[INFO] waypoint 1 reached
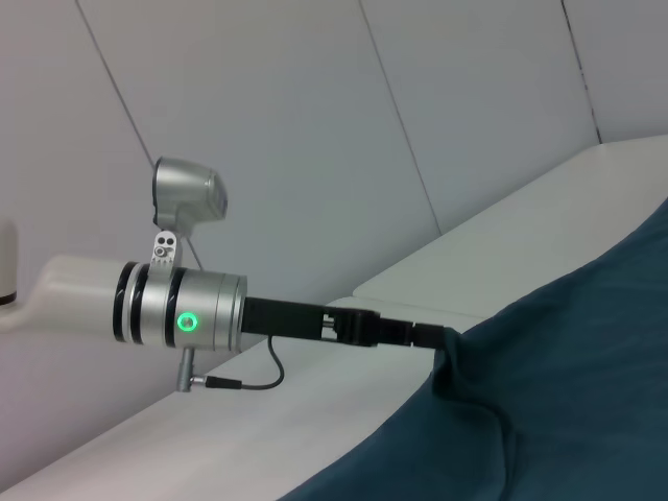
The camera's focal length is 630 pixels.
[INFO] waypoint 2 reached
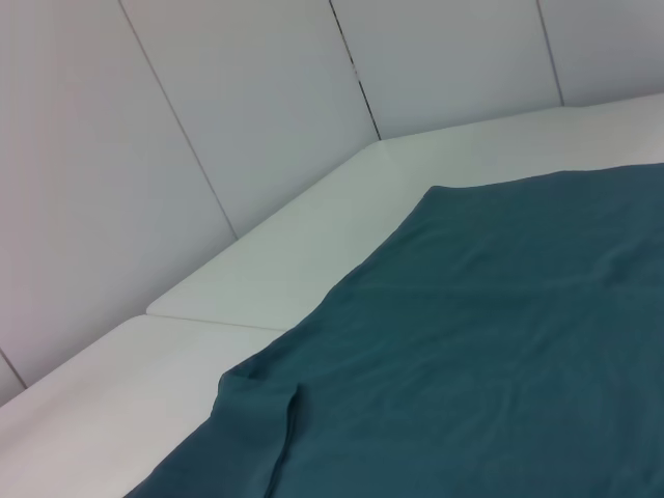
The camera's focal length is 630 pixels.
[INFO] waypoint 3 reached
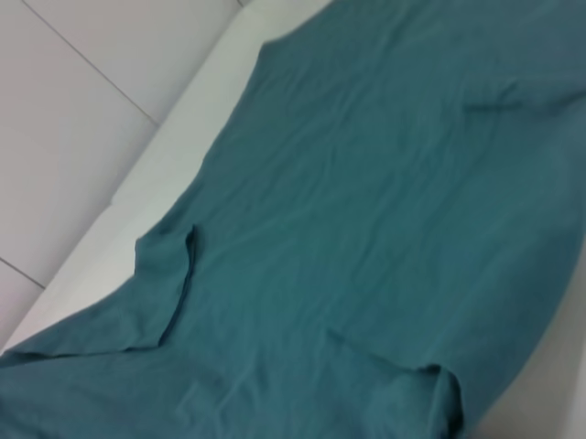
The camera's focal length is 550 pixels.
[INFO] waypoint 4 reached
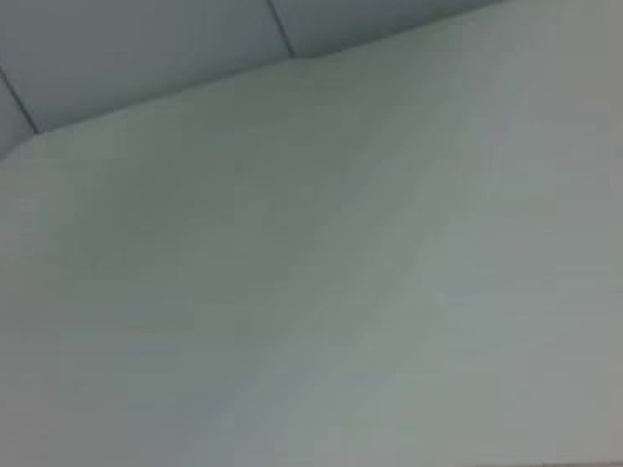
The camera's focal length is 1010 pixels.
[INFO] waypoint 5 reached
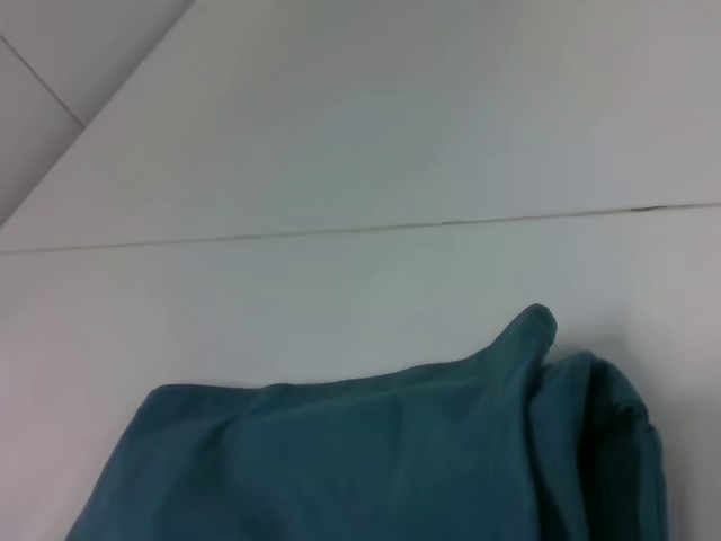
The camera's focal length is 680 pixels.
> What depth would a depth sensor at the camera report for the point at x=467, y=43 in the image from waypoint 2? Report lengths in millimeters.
The estimated depth of the point at x=467, y=43 in the image from waypoint 2 from the camera is 1043 millimetres.
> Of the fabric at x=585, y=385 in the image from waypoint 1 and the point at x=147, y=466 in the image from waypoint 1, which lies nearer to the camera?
Comparing the fabric at x=585, y=385 in the image from waypoint 1 and the point at x=147, y=466 in the image from waypoint 1, the smaller distance from the camera belongs to the fabric at x=585, y=385 in the image from waypoint 1.
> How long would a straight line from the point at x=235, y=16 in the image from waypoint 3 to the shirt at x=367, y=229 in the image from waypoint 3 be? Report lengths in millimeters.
As the crow flies, the point at x=235, y=16 in the image from waypoint 3 to the shirt at x=367, y=229 in the image from waypoint 3 is 1070 millimetres.
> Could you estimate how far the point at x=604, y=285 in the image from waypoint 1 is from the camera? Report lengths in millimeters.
The camera sees the point at x=604, y=285 in the image from waypoint 1 at a depth of 629 millimetres.
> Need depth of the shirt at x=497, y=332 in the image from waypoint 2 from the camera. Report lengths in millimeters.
The range from the camera to the shirt at x=497, y=332 in the image from waypoint 2 is 511 millimetres.
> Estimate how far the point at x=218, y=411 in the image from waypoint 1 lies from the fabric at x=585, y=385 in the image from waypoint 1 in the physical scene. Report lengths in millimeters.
The straight-line distance between the fabric at x=585, y=385 in the image from waypoint 1 and the point at x=218, y=411 in the image from waypoint 1 is 402 millimetres.
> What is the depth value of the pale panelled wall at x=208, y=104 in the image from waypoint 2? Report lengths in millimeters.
The pale panelled wall at x=208, y=104 in the image from waypoint 2 is at a depth of 1028 millimetres.
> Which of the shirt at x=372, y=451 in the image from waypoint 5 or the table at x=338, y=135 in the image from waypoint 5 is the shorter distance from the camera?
Comparing how far the shirt at x=372, y=451 in the image from waypoint 5 and the table at x=338, y=135 in the image from waypoint 5 are from the camera, the nearer is the shirt.
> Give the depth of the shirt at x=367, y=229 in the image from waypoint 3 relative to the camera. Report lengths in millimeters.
Measured from the camera, the shirt at x=367, y=229 in the image from waypoint 3 is 376 millimetres away.
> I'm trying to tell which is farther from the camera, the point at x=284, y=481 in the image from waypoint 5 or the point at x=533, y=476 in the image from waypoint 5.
Of the point at x=284, y=481 in the image from waypoint 5 and the point at x=533, y=476 in the image from waypoint 5, the one sitting further away is the point at x=284, y=481 in the image from waypoint 5.
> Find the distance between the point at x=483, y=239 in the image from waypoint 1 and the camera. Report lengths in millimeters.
The scene depth at the point at x=483, y=239 in the image from waypoint 1 is 928 millimetres.
